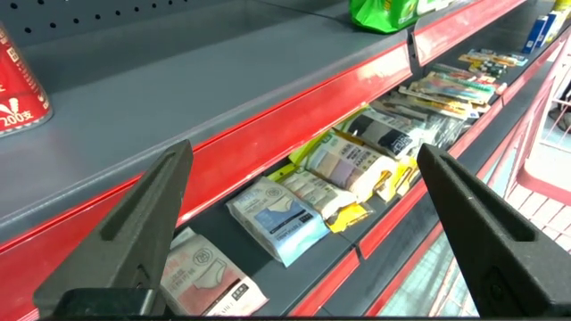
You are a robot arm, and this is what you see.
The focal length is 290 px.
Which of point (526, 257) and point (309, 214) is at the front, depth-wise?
Point (526, 257).
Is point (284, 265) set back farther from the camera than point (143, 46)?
Yes.
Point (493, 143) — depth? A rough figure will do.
About 50 inches.
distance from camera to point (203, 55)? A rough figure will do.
About 12 inches.
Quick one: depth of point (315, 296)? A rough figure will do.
About 22 inches.
